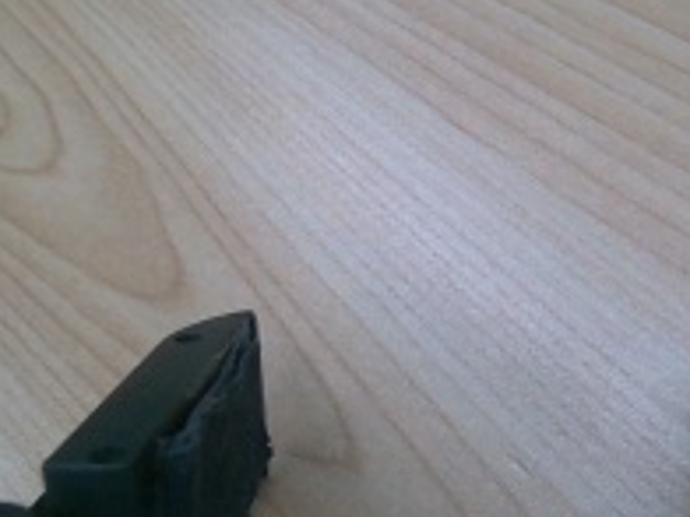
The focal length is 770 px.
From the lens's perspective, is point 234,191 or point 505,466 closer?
point 505,466

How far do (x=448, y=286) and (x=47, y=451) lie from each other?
0.062 meters

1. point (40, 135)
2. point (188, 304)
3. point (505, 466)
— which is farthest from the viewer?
point (40, 135)

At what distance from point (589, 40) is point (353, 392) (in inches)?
3.34

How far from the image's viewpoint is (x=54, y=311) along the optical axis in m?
0.125

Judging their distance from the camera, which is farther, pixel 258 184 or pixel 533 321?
pixel 258 184

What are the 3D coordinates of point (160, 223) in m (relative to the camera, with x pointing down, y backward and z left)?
(-0.006, -0.133, 0.030)

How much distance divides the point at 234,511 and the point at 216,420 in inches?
0.45

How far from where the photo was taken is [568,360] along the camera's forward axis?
0.359 ft

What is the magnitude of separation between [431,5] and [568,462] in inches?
3.83

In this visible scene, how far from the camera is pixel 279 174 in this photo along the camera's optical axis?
136mm

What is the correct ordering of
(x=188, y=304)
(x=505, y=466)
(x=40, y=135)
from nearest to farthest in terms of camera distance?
1. (x=505, y=466)
2. (x=188, y=304)
3. (x=40, y=135)

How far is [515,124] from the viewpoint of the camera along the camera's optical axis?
0.136 meters

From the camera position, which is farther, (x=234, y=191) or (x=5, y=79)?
(x=5, y=79)

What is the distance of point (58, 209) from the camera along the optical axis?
0.137m

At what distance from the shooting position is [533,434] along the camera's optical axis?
0.104 metres

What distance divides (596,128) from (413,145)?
0.033 meters

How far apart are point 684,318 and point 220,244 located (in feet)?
0.245

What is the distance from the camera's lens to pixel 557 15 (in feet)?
0.495

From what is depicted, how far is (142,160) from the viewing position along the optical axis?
14.1 cm

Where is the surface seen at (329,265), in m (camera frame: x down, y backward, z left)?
(0.001, -0.124, 0.002)

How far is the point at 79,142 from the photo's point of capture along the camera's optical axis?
5.71 inches

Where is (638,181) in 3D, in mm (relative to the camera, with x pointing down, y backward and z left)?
(-13, -126, -50)
